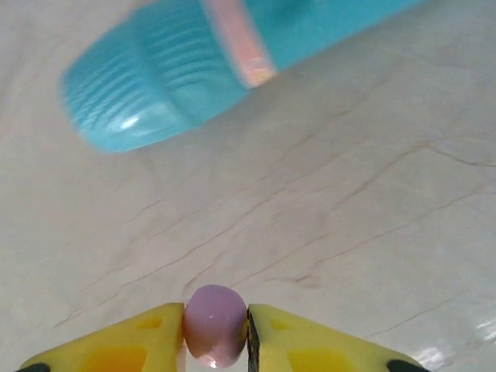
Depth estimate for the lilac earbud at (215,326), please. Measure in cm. 8 cm
